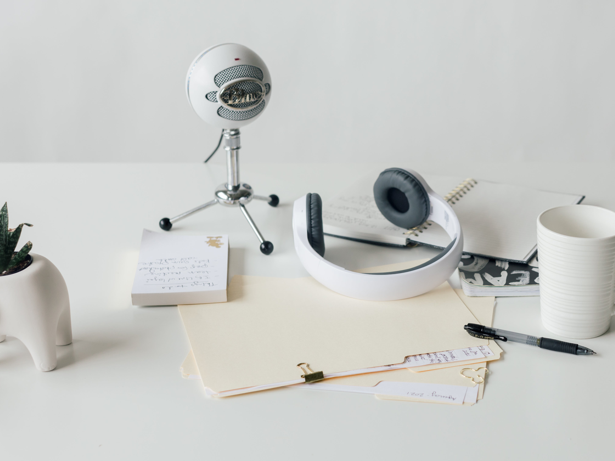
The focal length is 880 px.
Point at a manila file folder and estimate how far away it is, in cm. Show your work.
Position in the image: (315, 332)
Opposite edges: (190, 337), (493, 342)
Apparent size = √((493 − 190)² + (342 − 337)²) = 303 px
Physical size ≈ 26.5 cm
Depth = focal length × physical size ÷ apparent size = 880 × 26.5 ÷ 303 = 77.0 cm
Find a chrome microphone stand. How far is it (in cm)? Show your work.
Position in the image: (232, 190)
Opposite edges: (233, 128), (261, 250)
Apparent size = √((261 − 233)² + (250 − 128)²) = 125 px
Physical size ≈ 14.0 cm
Depth = focal length × physical size ÷ apparent size = 880 × 14.0 ÷ 125 = 98.6 cm
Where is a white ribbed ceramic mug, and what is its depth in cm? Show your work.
Position in the image: (583, 268)
Opposite edges: (578, 336), (588, 206)
Apparent size = √((588 − 578)² + (336 − 206)²) = 130 px
Physical size ≈ 11.2 cm
Depth = focal length × physical size ÷ apparent size = 880 × 11.2 ÷ 130 = 75.8 cm
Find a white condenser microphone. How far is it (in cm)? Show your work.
Position in the image: (230, 109)
Opposite edges: (227, 43), (263, 252)
Apparent size = √((263 − 227)² + (252 − 43)²) = 212 px
Physical size ≈ 21.7 cm
Depth = focal length × physical size ÷ apparent size = 880 × 21.7 ÷ 212 = 90.1 cm
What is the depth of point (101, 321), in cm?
79.2
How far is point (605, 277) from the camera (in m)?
0.742
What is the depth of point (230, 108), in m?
0.905
